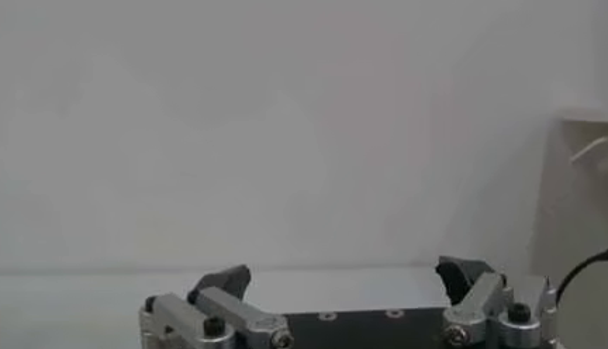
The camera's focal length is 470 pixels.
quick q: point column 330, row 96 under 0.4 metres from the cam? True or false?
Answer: false
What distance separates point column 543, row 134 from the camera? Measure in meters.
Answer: 0.636 metres
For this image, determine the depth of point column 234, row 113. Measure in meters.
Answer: 0.630 metres
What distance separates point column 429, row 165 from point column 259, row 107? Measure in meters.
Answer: 0.249 metres
